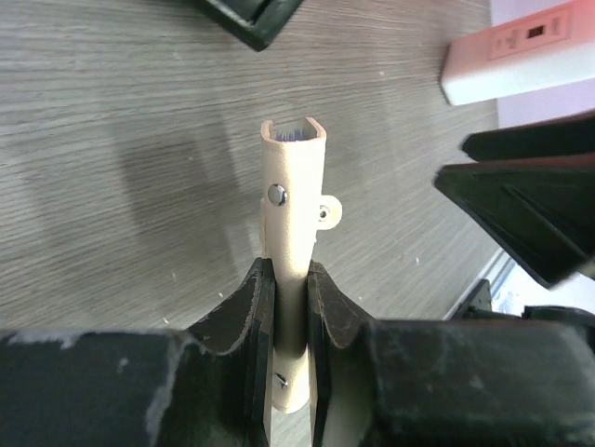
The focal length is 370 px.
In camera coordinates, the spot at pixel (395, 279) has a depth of 36 cm.
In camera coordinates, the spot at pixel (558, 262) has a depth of 18 cm.
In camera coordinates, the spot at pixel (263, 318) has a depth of 9 cm.
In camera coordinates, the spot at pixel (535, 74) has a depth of 37 cm.
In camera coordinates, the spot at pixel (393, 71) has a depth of 35 cm.
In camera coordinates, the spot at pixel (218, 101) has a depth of 21 cm.
